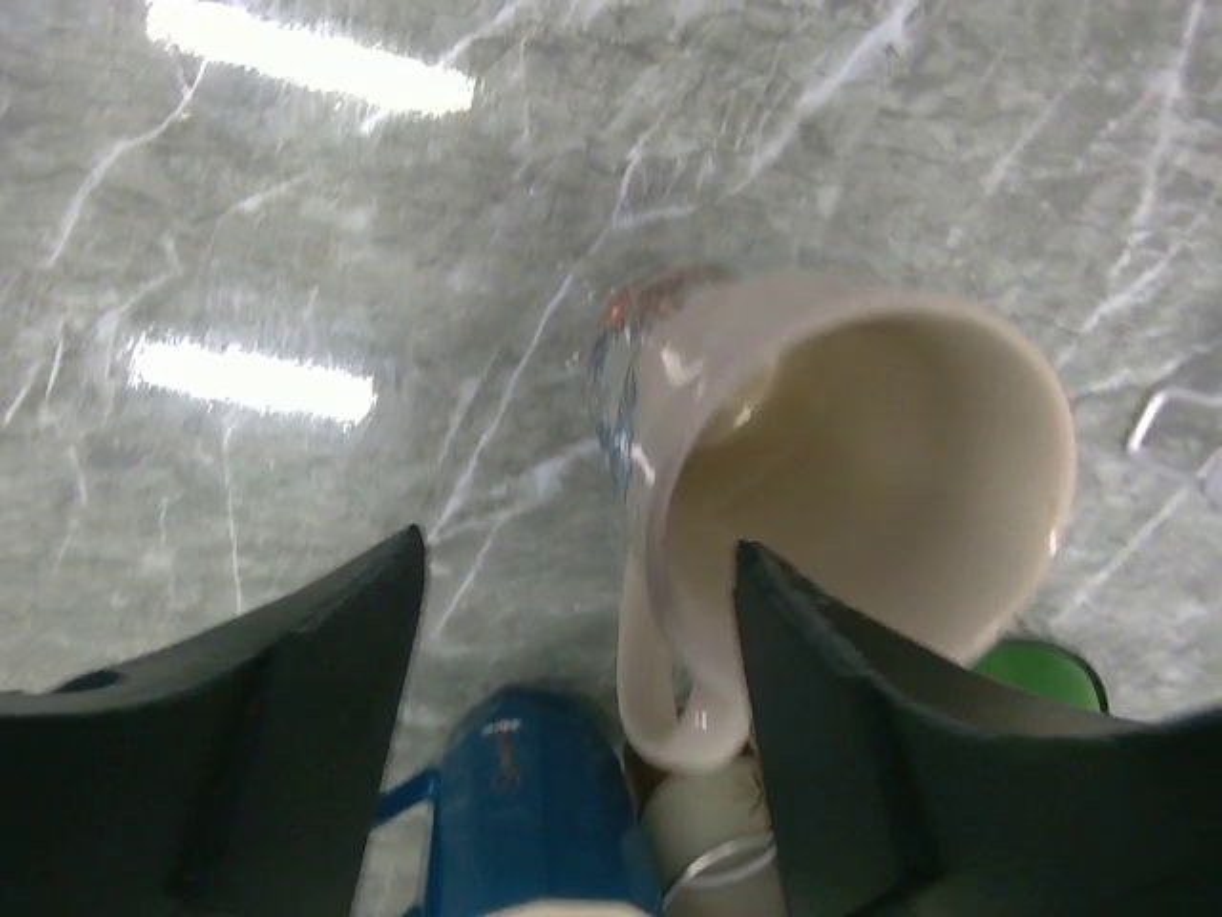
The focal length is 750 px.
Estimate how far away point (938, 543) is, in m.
0.180
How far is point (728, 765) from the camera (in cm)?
29.3
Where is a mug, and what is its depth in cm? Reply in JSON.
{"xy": [881, 434], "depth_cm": 20.1}
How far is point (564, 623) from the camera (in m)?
0.309
